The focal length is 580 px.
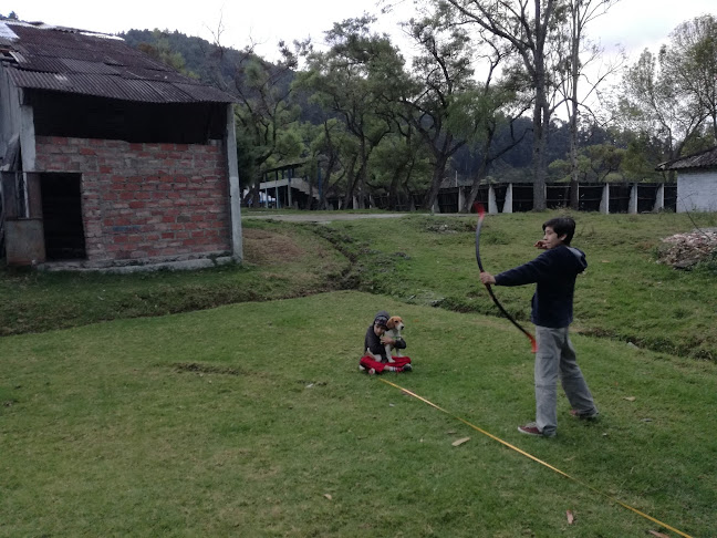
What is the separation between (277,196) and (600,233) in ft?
99.3

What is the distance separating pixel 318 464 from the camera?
421 cm

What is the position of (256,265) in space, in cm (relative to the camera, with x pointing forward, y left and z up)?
(1299, 231, 9)

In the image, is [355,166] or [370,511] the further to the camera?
[355,166]

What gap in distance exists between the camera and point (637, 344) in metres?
7.70

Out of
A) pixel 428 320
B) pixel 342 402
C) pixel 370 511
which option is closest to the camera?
pixel 370 511

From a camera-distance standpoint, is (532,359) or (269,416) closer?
(269,416)

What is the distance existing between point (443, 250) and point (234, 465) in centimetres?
1059

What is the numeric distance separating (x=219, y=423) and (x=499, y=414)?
247 centimetres

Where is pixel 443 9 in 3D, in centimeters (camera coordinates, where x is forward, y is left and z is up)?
(2614, -384, 1177)

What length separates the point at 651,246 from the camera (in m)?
11.8

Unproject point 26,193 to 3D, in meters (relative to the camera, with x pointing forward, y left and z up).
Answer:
(10.51, 6.06, 1.38)

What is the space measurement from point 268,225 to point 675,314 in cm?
1143

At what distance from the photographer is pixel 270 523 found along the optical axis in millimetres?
3480

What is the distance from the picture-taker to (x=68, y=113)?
10.9m

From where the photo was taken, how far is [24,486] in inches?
156

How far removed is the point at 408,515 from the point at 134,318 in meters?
7.33

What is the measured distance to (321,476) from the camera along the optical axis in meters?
4.04

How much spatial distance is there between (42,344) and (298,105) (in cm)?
3045

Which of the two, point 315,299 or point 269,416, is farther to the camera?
point 315,299

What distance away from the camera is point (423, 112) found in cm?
2973

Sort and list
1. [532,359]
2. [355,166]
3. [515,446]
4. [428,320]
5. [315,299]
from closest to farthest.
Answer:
[515,446], [532,359], [428,320], [315,299], [355,166]

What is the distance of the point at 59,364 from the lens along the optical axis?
22.9 ft
